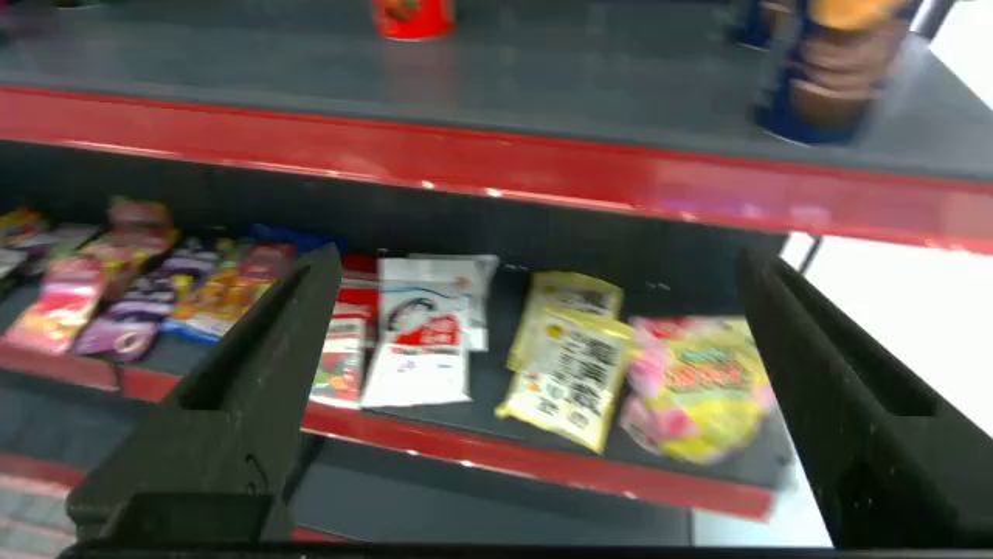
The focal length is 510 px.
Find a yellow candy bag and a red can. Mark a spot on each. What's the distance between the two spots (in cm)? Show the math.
Yellow candy bag: pixel (567, 381), depth ~ 66.0 cm
Red can: pixel (419, 25), depth ~ 43.5 cm
Offset in the image plane ~ 38.2 cm
Depth offset = 66.0 - 43.5 = 22.5 cm
Straight-line distance = sqrt(offset in the image plane**2 + depth offset**2) = sqrt(38.2**2 + 22.5**2) = 44.3 cm
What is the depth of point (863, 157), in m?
0.29
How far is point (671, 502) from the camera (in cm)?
61.8
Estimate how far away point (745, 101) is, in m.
0.35
